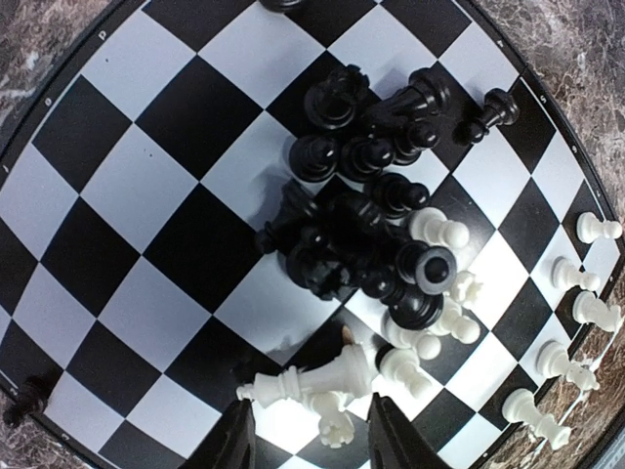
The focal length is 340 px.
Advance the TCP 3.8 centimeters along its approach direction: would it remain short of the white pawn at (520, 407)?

no

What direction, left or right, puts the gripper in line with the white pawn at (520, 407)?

Right, judging by the image.

